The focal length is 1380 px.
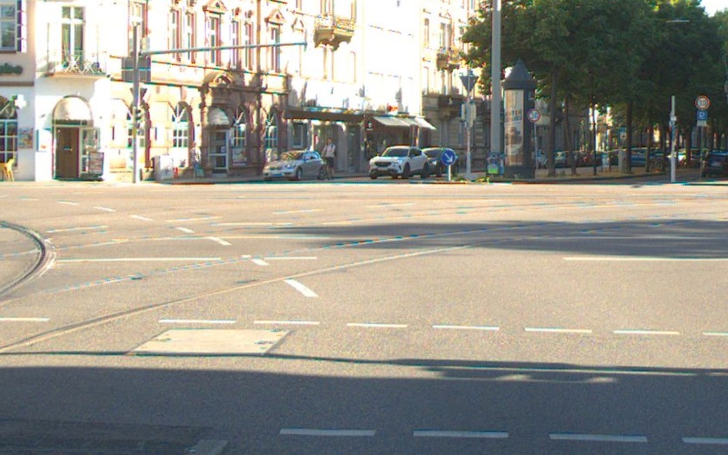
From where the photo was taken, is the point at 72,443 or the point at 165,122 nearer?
the point at 72,443

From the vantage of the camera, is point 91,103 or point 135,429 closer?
point 135,429

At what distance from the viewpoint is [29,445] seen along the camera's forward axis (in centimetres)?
677

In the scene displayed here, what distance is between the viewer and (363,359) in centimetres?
924

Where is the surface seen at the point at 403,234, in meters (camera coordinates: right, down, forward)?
(0.59, 0.10, 20.43)

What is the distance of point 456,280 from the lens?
46.1 feet

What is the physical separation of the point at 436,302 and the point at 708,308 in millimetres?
2392

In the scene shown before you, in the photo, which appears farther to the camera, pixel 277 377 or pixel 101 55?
pixel 101 55

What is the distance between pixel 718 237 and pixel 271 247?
646 centimetres

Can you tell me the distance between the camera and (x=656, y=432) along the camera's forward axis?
7198mm

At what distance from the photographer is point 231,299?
40.3ft

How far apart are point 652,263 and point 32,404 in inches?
387

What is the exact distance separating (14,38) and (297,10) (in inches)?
866

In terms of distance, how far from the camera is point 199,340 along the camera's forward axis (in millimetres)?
9965

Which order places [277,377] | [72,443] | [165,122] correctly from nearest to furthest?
[72,443] < [277,377] < [165,122]

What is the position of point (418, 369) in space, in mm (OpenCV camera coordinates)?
(352, 867, 8948)

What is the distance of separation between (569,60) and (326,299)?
5693 cm

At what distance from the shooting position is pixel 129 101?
61.8 metres

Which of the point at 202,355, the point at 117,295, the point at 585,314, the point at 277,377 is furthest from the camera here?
the point at 117,295

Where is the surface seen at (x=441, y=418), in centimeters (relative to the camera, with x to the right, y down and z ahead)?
(41, 95, 731)

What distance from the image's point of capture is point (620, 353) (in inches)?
378

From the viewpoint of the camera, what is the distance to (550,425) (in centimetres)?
726

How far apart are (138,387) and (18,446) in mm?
1381
